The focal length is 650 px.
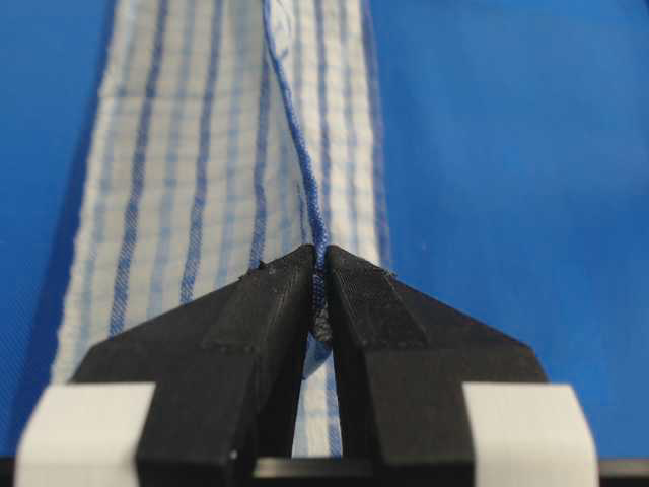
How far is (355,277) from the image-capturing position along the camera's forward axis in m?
0.131

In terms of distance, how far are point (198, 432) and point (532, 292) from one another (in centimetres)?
26.5

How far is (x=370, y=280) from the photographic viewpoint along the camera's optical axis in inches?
5.04

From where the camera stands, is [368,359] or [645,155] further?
[645,155]

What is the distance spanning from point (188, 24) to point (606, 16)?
28.7 centimetres

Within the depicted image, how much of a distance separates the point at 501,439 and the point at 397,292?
4.9 centimetres

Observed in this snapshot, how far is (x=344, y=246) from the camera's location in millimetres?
298

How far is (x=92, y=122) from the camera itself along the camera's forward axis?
298 mm

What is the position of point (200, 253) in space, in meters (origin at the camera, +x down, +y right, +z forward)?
(0.006, -0.047, 0.272)

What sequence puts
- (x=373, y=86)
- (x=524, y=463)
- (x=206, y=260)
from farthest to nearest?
(x=373, y=86)
(x=206, y=260)
(x=524, y=463)

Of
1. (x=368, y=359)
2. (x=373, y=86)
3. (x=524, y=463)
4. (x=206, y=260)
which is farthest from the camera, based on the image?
(x=373, y=86)

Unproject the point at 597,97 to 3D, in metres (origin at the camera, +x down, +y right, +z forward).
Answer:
(-0.087, 0.174, 0.393)

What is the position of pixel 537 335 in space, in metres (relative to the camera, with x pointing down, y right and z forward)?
(0.045, 0.105, 0.301)

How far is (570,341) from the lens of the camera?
0.998ft

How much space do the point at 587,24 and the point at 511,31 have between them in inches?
2.48

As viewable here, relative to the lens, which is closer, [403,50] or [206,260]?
[206,260]

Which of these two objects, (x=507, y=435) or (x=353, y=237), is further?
(x=353, y=237)

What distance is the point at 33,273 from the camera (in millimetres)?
258

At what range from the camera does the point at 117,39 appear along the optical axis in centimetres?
32.0

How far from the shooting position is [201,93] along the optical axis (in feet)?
1.022

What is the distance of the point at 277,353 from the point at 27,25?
278 mm

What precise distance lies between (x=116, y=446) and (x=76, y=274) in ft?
0.675

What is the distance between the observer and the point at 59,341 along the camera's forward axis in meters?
0.249
